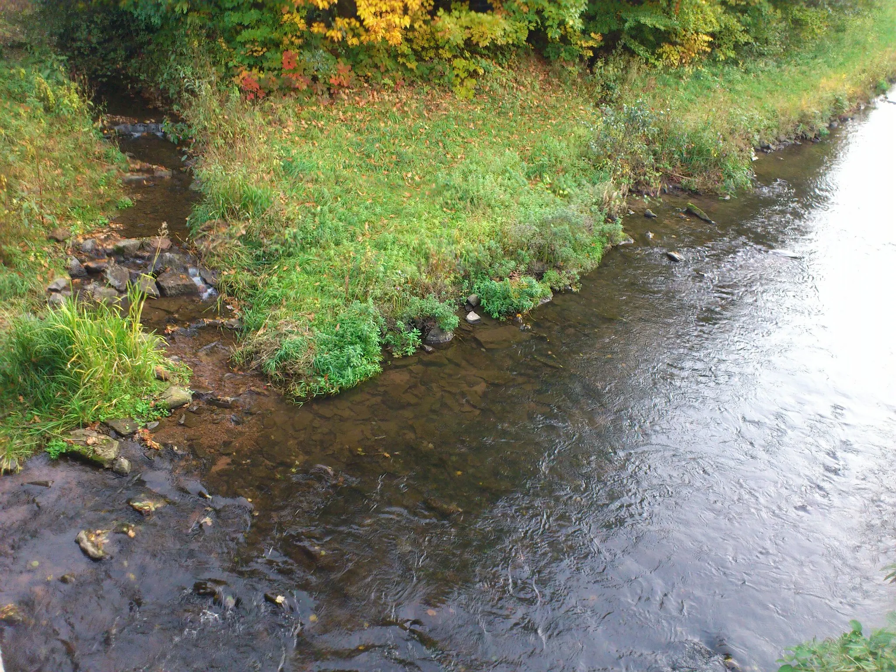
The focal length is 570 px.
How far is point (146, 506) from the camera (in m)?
5.184
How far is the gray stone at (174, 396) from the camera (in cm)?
633.2
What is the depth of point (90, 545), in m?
4.758
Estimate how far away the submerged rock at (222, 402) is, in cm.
650.4
